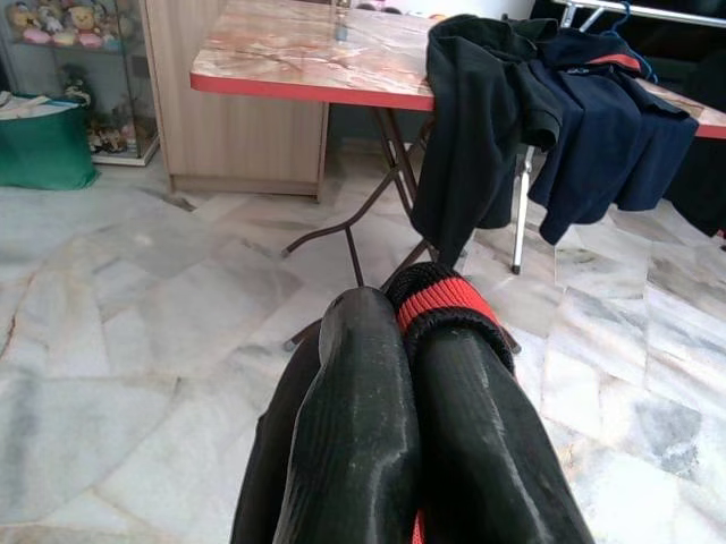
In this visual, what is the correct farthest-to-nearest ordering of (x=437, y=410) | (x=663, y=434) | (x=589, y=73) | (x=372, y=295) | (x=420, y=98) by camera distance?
(x=663, y=434) > (x=589, y=73) > (x=420, y=98) > (x=372, y=295) > (x=437, y=410)

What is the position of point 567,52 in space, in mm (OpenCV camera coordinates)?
(357, -384, 811)

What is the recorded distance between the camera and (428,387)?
0.212 ft

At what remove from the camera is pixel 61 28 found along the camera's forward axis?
1621 millimetres

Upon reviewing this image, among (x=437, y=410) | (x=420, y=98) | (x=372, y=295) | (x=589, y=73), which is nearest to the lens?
(x=437, y=410)

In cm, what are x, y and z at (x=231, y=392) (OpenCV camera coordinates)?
(-30.3, 27.9, 104.1)

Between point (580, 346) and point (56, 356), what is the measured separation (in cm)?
136.9

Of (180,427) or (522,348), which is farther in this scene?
(522,348)

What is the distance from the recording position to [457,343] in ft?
0.225

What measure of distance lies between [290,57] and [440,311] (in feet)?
2.122

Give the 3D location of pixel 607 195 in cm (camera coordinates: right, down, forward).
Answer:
(36.9, -11.3, 70.2)

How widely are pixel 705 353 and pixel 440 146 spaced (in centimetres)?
127.9

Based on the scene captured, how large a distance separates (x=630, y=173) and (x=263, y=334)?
0.894 meters

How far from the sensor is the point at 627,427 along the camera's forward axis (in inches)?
44.01

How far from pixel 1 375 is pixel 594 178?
123.0 centimetres

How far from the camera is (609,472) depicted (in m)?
1.010

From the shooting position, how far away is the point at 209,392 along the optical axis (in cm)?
103.3

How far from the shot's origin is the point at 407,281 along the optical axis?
85 mm

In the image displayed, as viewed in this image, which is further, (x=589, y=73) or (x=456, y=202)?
(x=589, y=73)

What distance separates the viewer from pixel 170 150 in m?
1.595

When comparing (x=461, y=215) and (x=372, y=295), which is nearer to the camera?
(x=372, y=295)

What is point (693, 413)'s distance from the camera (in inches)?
46.71

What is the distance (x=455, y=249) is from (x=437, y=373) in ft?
2.037
